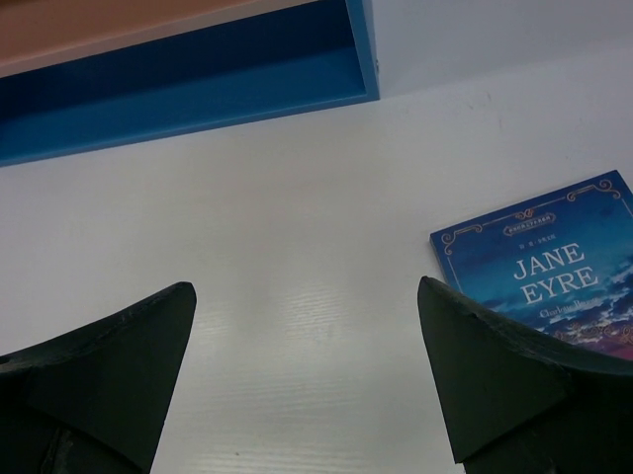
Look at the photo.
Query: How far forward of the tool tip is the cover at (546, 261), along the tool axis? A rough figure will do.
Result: 89mm.
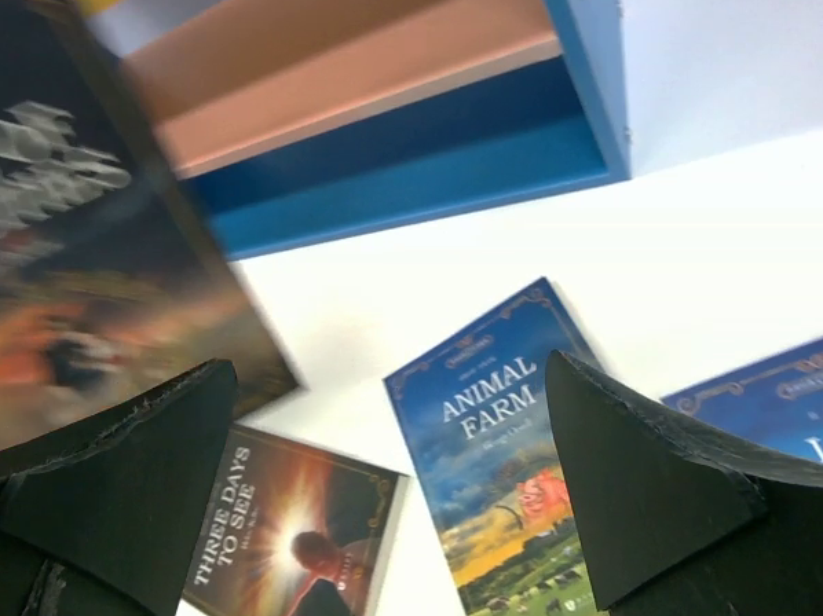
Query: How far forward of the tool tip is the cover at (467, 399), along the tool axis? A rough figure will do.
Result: 105mm.
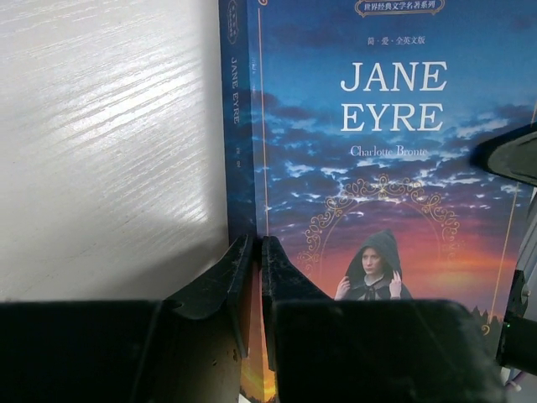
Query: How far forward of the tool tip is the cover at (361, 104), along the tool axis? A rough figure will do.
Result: 40mm.
